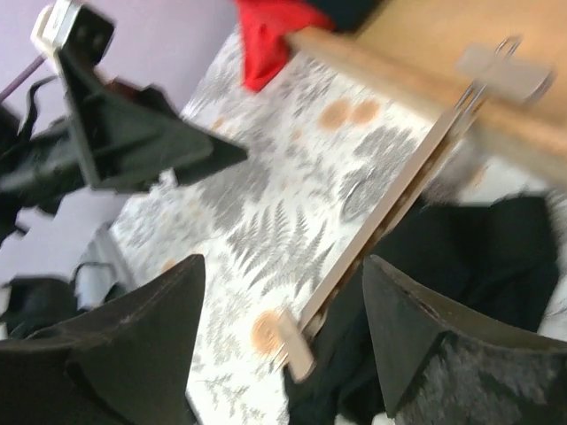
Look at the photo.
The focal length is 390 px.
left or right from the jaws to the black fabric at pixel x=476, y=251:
right
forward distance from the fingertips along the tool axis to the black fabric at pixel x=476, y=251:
0.04 m
